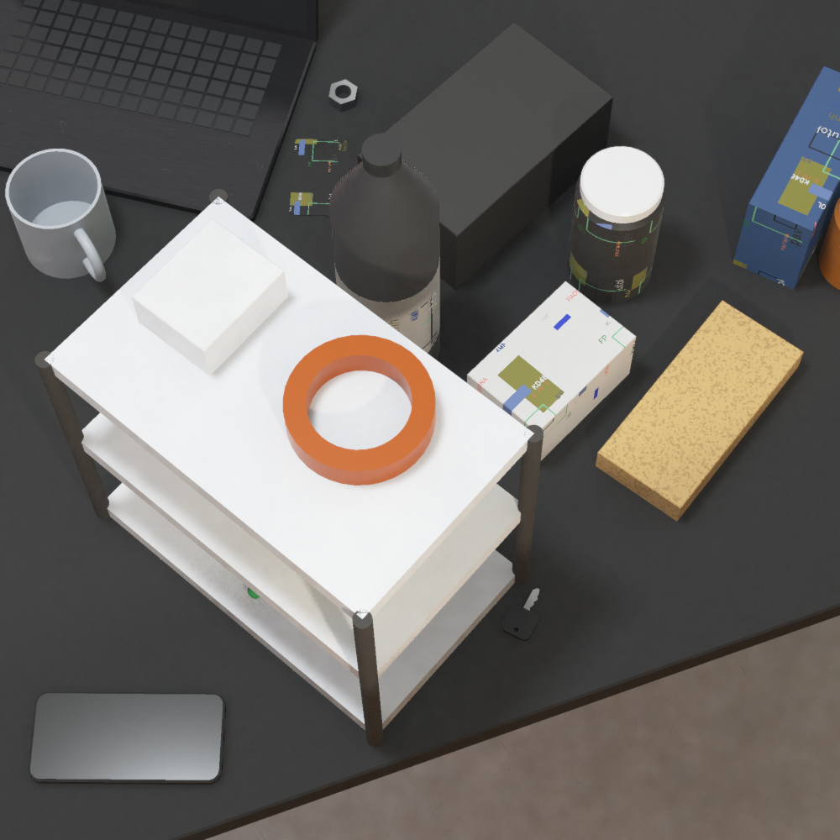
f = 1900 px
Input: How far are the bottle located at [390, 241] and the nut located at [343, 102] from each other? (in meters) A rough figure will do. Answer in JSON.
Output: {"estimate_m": 0.4}
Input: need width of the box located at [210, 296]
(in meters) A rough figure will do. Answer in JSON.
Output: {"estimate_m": 0.1}
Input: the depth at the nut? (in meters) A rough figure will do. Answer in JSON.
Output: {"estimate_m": 1.8}
